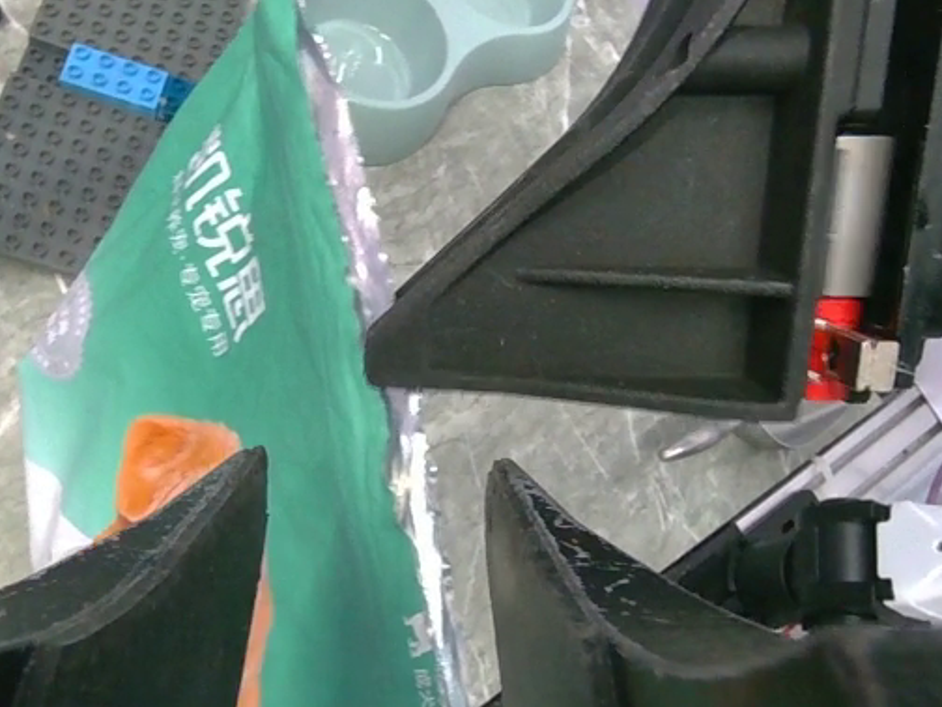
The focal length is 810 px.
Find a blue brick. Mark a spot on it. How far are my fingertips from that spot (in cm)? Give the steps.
Where the fingertips would meet: pixel (375, 470), depth ≈ 14.9 cm
Blue brick: pixel (105, 75), depth ≈ 53.9 cm
Ahead = object depth - fingertip depth = 53.9 - 14.9 = 39.0 cm
Right of the fingertips ≈ -19.8 cm
Down from the fingertips ≈ -21.9 cm
Distance = √(ahead² + right² + down²) = √(39.0² + (-19.8)² + (-21.9)²) = 48.9 cm
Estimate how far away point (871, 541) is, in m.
0.49
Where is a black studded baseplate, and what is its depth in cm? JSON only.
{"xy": [66, 146], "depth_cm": 52.5}
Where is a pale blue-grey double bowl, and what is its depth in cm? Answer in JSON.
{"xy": [436, 15], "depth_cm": 62.8}
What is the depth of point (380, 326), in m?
0.16
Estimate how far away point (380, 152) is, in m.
0.62
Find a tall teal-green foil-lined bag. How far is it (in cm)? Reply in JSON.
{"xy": [193, 361], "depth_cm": 23.0}
